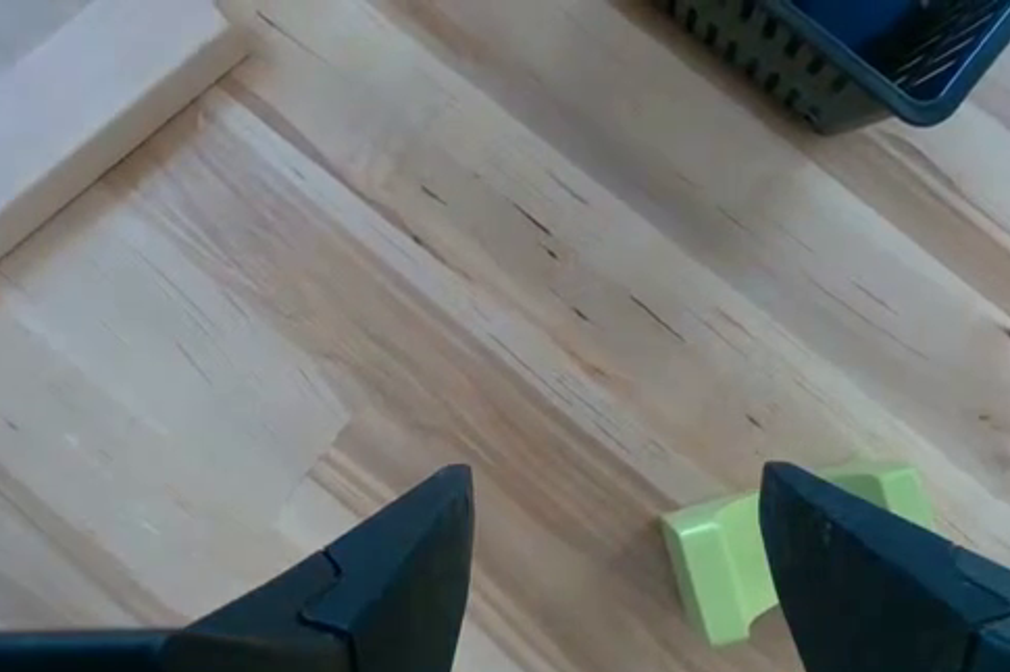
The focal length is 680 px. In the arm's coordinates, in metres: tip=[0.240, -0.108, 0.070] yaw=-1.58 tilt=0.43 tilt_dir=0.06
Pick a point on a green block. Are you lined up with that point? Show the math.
Green block: pixel (711, 531)
Going straight down, the gripper lands at: (603, 464)
Gap right in the image ≈ 0.025 m
Gap up in the image ≈ -0.015 m
Image right, in the arm's axes = (cos(yaw), sin(yaw)) = (cos(-1.58), sin(-1.58)) = (-0.009, -1.000)
Image up, in the arm's axes = (-sin(yaw), cos(yaw)) = (1.000, -0.009)
Move = gap right × image right + gap up × image up = 0.025 × (-0.009, -1.000) + (-0.015) × (1.000, -0.009) = (-0.015, -0.025) m
Goal = tip + move = (0.240, -0.108) + (-0.015, -0.025) = (0.225, -0.133) m
Distance to move = √((-0.015)² + (-0.025)²) = 0.029 m
Lined up (within 0.02 m)? 0.029 ≥ 0.02, so no
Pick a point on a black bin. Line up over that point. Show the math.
Black bin: pixel (831, 59)
Going straight down, the gripper lands at: (603, 464)
Gap right in the image ≈ 0.048 m
Gap up in the image ≈ 0.091 m
Image right, in the arm's axes = (cos(yaw), sin(yaw)) = (cos(-1.58), sin(-1.58)) = (-0.009, -1.000)
Image up, in the arm's axes = (-sin(yaw), cos(yaw)) = (1.000, -0.009)
Move = gap right × image right + gap up × image up = 0.048 × (-0.009, -1.000) + 0.091 × (1.000, -0.009) = (0.091, -0.049) m
Goal = tip + move = (0.240, -0.108) + (0.091, -0.049) = (0.331, -0.157) m
Distance to move = √(0.091² + (-0.049)²) = 0.103 m
Lined up before the move (within 0.02 m)? 0.103 ≥ 0.02, so no
